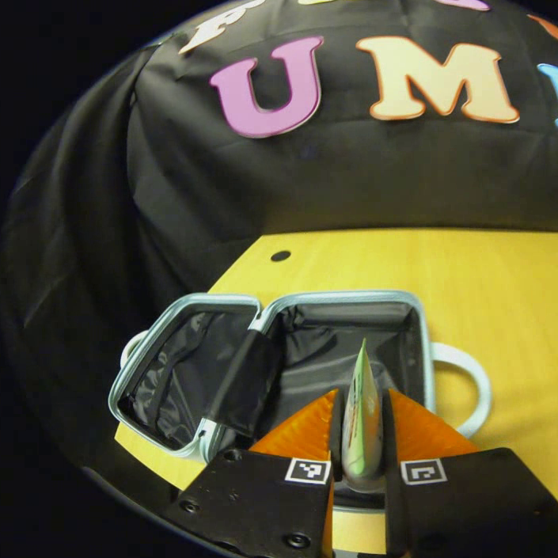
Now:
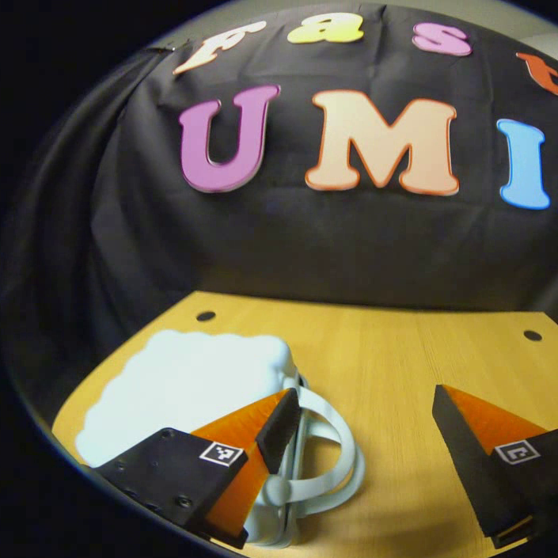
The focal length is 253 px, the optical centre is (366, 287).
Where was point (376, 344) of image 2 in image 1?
[460, 265]
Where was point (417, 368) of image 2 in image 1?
[508, 288]
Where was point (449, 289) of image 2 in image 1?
[520, 213]
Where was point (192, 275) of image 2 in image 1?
[256, 221]
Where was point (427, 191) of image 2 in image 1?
[490, 119]
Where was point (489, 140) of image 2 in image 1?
[536, 79]
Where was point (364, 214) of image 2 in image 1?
[431, 143]
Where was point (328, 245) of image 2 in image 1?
[400, 173]
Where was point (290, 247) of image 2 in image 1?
[361, 178]
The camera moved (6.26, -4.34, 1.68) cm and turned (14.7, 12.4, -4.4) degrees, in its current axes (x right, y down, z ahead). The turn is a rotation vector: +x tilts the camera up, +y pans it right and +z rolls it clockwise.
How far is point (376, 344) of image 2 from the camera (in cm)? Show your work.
Same point in image 1: (460, 265)
Lens distortion: too large to triangulate
Depth by eye ≈ 52.0 cm
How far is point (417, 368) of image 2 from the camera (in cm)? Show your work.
Same point in image 1: (508, 288)
Lens distortion: too large to triangulate
Depth by eye ≈ 45.2 cm
